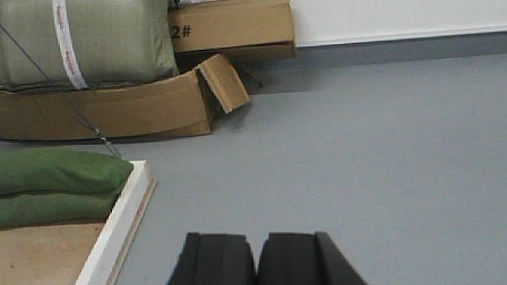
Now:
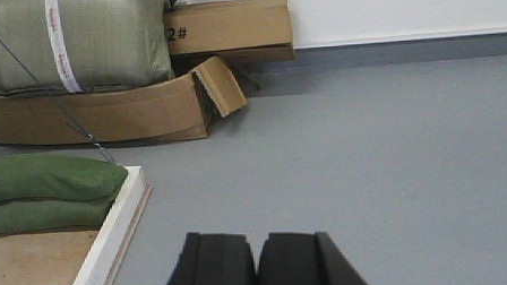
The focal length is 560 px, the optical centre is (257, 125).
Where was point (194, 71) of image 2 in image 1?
[197, 68]
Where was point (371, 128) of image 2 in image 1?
[372, 125]
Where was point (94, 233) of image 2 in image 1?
[100, 225]
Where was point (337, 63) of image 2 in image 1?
[339, 62]
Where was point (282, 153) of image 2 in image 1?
[284, 149]
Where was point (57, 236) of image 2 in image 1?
[64, 229]
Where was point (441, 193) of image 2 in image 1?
[440, 188]
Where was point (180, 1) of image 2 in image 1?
[184, 0]
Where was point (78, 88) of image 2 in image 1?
[84, 85]
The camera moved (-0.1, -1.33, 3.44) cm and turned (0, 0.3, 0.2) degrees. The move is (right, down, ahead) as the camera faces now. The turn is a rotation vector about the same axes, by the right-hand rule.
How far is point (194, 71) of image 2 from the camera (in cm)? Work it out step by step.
In image 1: (197, 68)
Lens distortion: small
Corrected for the turn = (197, 68) rotated by (0, -0.3, -0.2) degrees = (194, 68)
Shift in y = 68 − 71 = -3 px, too small to triangulate
Depth by eye ≈ 196.3 cm
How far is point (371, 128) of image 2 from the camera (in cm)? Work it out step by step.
In image 1: (372, 125)
Lens distortion: small
Corrected for the turn = (372, 125) rotated by (0, -0.3, -0.2) degrees = (369, 125)
Shift in y = 125 − 128 = -3 px, too small to triangulate
Depth by eye ≈ 197.6 cm
